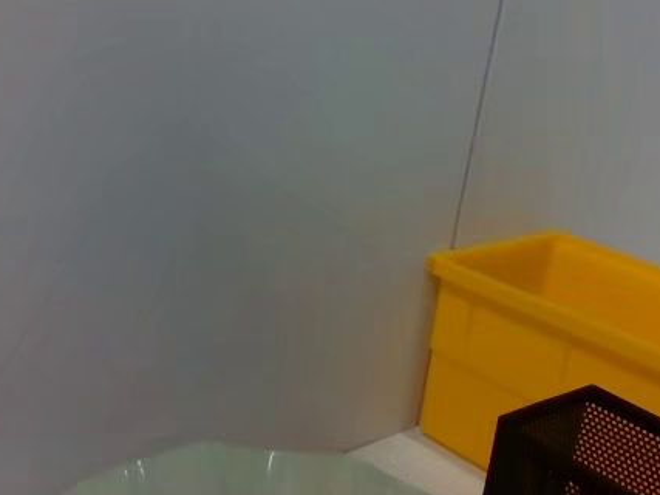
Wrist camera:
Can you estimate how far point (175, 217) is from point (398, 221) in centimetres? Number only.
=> 16.0
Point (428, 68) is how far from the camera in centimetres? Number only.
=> 50.7
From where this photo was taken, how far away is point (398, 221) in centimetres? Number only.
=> 53.2
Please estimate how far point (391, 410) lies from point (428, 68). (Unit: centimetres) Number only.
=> 21.4
